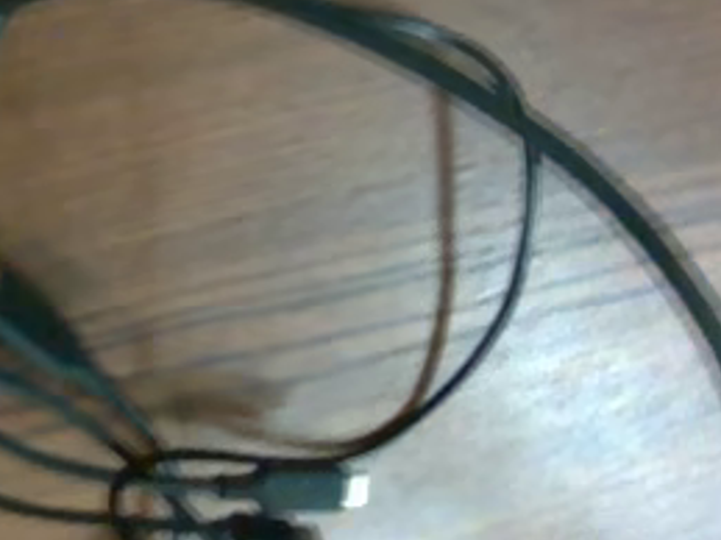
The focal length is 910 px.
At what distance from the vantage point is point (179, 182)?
0.677 ft

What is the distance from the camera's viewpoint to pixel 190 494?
0.23 meters

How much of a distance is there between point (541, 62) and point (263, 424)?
0.12m

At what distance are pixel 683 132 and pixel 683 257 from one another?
38 mm

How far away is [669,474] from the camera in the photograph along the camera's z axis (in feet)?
1.05

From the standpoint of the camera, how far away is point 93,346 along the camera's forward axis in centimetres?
20.9

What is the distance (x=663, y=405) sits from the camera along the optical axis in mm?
307

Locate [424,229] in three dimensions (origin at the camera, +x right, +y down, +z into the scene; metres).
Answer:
(0.015, -0.010, 0.243)

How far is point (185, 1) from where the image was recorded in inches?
7.63

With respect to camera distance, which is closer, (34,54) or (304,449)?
(34,54)

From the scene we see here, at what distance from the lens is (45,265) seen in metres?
0.20

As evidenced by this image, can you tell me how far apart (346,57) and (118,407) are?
0.330ft

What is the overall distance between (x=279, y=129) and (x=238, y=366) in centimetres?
6.1

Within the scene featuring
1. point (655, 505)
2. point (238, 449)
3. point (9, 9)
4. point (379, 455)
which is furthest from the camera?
point (655, 505)

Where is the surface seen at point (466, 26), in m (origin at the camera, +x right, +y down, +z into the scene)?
(0.024, -0.059, 0.229)

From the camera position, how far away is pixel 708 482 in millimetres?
330

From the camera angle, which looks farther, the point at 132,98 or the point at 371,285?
the point at 371,285

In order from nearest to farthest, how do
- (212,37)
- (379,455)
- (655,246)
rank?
(212,37), (379,455), (655,246)

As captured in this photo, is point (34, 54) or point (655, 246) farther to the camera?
point (655, 246)

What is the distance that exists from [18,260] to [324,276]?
78 millimetres

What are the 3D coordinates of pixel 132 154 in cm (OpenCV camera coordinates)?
(-5.1, -2.6, 19.9)

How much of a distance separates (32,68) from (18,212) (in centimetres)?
3.2

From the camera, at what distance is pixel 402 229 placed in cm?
24.0
